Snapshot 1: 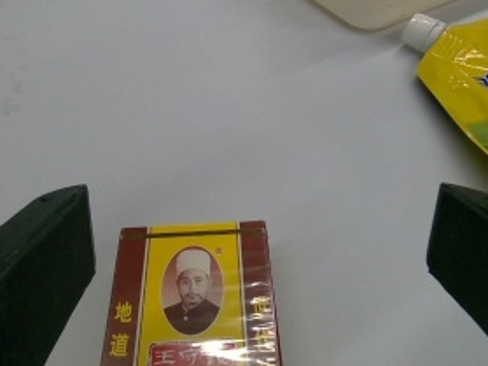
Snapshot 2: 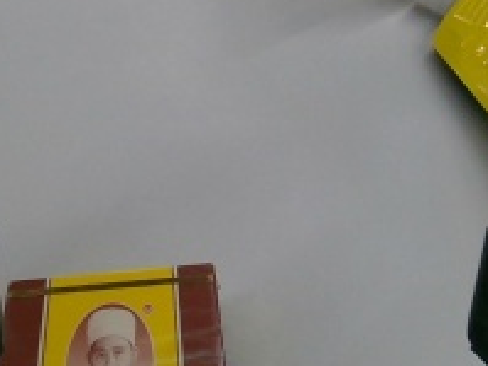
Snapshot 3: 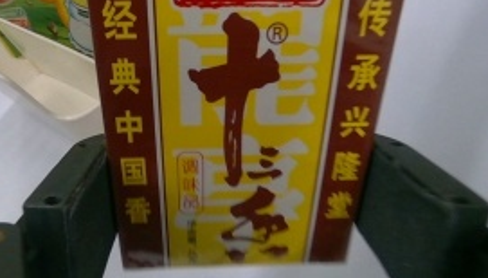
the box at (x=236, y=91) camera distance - 7.4 centimeters.
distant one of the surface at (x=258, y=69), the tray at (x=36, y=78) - The tray at (x=36, y=78).
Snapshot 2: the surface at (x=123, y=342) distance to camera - 13.1 centimeters.
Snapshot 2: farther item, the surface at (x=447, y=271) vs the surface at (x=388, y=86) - The surface at (x=388, y=86).
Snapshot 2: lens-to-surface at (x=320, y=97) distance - 23.0 centimeters.
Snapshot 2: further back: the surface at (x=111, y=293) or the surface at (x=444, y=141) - The surface at (x=444, y=141).
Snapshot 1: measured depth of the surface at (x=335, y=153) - 20.6 centimeters.
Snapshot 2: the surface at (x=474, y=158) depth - 20.8 centimeters.
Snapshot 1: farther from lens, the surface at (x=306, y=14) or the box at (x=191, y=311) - The surface at (x=306, y=14).
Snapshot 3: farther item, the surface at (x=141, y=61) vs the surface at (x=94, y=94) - The surface at (x=94, y=94).
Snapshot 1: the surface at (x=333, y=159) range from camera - 20.3 centimeters.
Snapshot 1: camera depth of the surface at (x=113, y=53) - 26.8 centimeters.
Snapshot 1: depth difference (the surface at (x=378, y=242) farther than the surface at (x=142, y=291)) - 3.9 centimeters.
